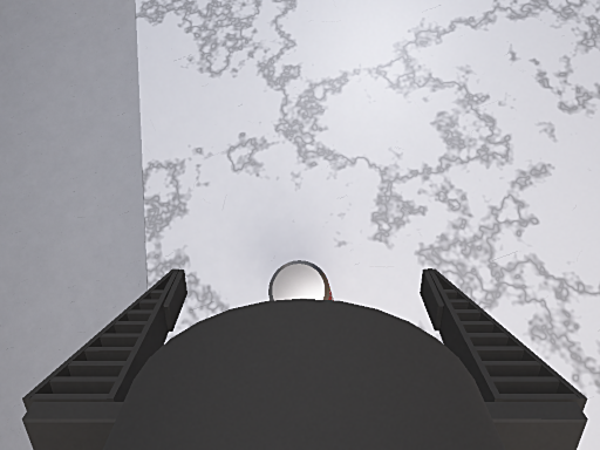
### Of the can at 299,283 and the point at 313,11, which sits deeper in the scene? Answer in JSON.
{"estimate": "point at 313,11"}

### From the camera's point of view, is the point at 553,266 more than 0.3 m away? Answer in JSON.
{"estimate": true}

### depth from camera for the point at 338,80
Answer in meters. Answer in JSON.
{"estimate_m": 0.609}

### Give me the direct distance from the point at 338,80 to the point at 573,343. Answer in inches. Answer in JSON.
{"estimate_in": 16.1}

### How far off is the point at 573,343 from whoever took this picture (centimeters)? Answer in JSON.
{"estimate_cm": 48.3}

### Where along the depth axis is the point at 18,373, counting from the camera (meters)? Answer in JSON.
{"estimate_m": 1.421}

